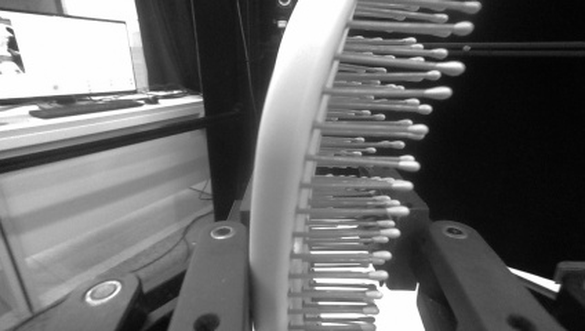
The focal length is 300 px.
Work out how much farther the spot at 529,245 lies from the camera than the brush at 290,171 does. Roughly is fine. Roughly 102 centimeters farther from the camera.
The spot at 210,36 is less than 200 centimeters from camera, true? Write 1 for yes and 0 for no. 1
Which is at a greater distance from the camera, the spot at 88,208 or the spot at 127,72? The spot at 127,72 is the farther one.
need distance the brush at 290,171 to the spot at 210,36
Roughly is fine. That's roughly 130 centimeters.
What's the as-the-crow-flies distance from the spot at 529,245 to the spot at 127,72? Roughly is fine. Around 195 centimeters, point to point.
